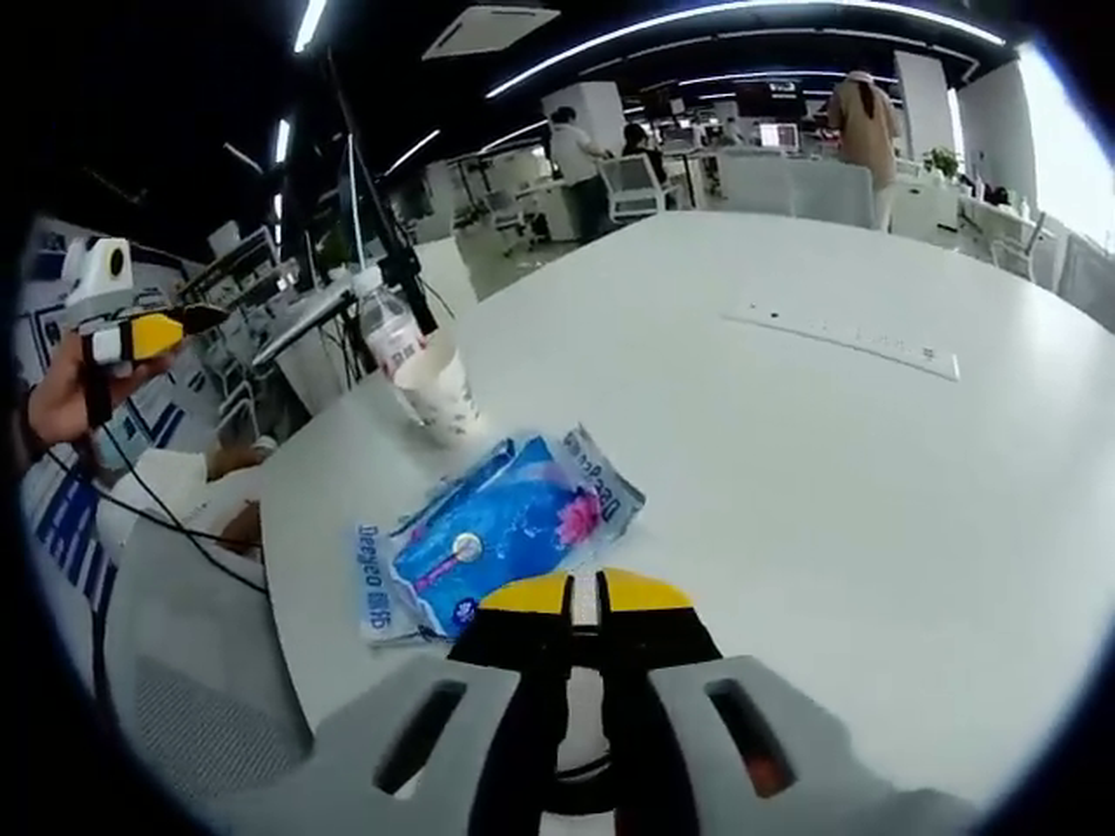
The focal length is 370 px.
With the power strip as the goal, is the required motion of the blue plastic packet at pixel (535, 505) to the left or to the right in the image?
right

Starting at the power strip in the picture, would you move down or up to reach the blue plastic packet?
down

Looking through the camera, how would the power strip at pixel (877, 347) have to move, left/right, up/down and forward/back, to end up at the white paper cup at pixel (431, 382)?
left by 44.7 centimetres; down by 4.4 centimetres; back by 0.1 centimetres

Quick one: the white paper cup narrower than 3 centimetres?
no

